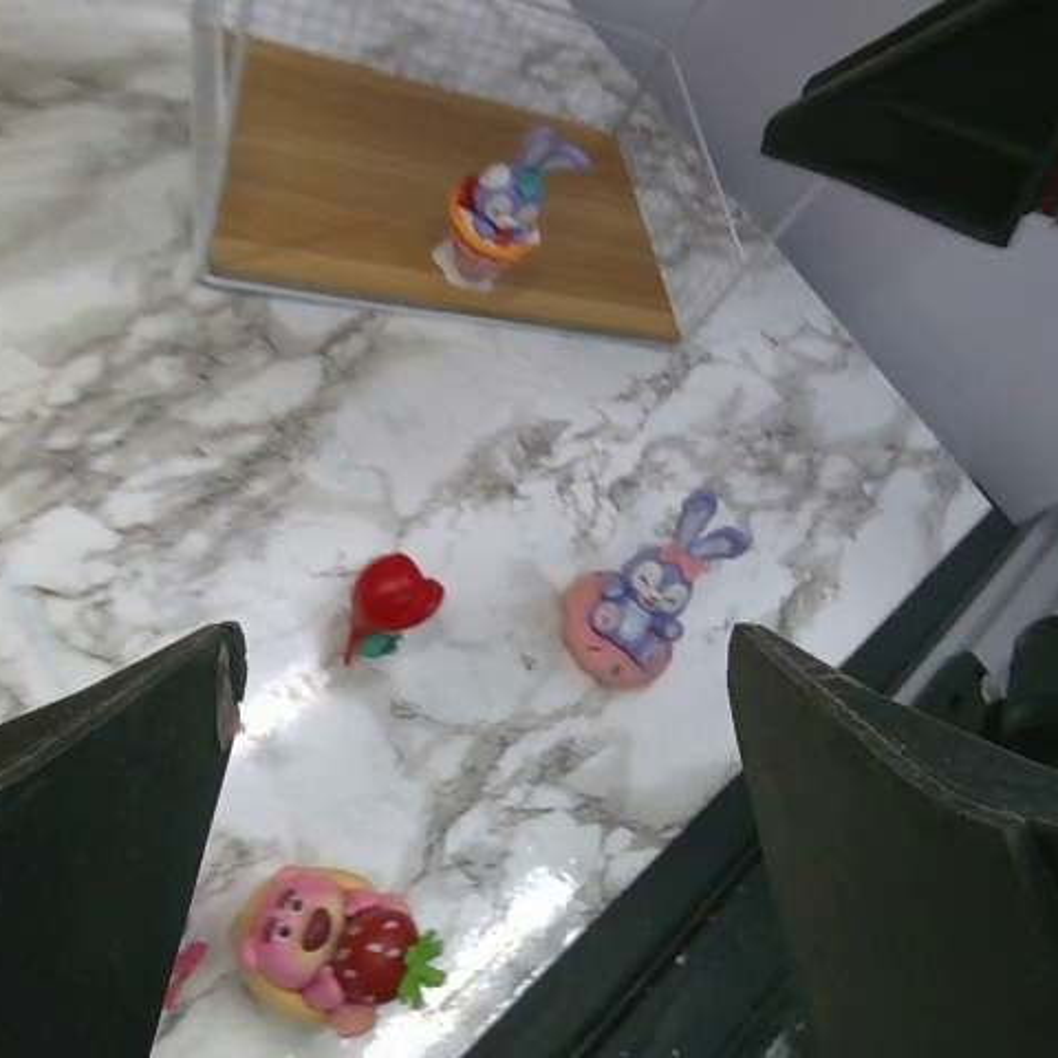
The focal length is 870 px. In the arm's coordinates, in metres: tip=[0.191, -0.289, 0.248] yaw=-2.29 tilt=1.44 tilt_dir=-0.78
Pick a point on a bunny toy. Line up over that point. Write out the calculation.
Bunny toy: at (624, 627)
Where the gripper would land: (249, 874)
Error right in the picture ≈ 0.157 m
Error up in the picture ≈ 0.121 m
Picture right, in the arm's axes = (cos(yaw), sin(yaw)) = (cos(-2.29), sin(-2.29)) = (-0.659, -0.752)
Picture up, in the arm's axes = (-sin(yaw), cos(yaw)) = (0.752, -0.659)
Move = error right * picture right + error up * picture up = 0.157 * (-0.659, -0.752) + 0.121 * (0.752, -0.659) = (-0.012, -0.198) m
New position = tip + move = (0.191, -0.289) + (-0.012, -0.198) = (0.179, -0.487) m
Distance to move = sqrt((-0.012)^2 + (-0.198)^2) = 0.198 m
Lined up before the move (within 0.02 m)? 0.198 >= 0.02, so no
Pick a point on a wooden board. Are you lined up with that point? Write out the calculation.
Wooden board: at (349, 155)
Where the gripper would land: (249, 874)
Error right in the picture ≈ -0.010 m (as if seen from straight overhead; perspective puts the point's pixel right of the landing spot)
Error up in the picture ≈ 0.397 m
Picture right, in the arm's axes = (cos(yaw), sin(yaw)) = (cos(-2.29), sin(-2.29)) = (-0.659, -0.752)
Picture up, in the arm's axes = (-sin(yaw), cos(yaw)) = (0.752, -0.659)
Move = error right * picture right + error up * picture up = -0.010 * (-0.659, -0.752) + 0.397 * (0.752, -0.659) = (0.305, -0.254) m
New position = tip + move = (0.191, -0.289) + (0.305, -0.254) = (0.496, -0.543) m
Distance to move = sqrt(0.305^2 + (-0.254)^2) = 0.397 m
Lined up (within 0.02 m)? 0.397 >= 0.02, so no
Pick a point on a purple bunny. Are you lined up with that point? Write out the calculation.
Purple bunny: at (505, 210)
Where the gripper would land: (249, 874)
Error right in the picture ≈ 0.066 m
Error up in the picture ≈ 0.317 m
Picture right, in the arm's axes = (cos(yaw), sin(yaw)) = (cos(-2.29), sin(-2.29)) = (-0.659, -0.752)
Picture up, in the arm's axes = (-sin(yaw), cos(yaw)) = (0.752, -0.659)
Move = error right * picture right + error up * picture up = 0.066 * (-0.659, -0.752) + 0.317 * (0.752, -0.659) = (0.195, -0.259) m
New position = tip + move = (0.191, -0.289) + (0.195, -0.259) = (0.386, -0.548) m
Distance to move = sqrt(0.195^2 + (-0.259)^2) = 0.324 m
Lined up (within 0.02 m)? 0.324 >= 0.02, so no
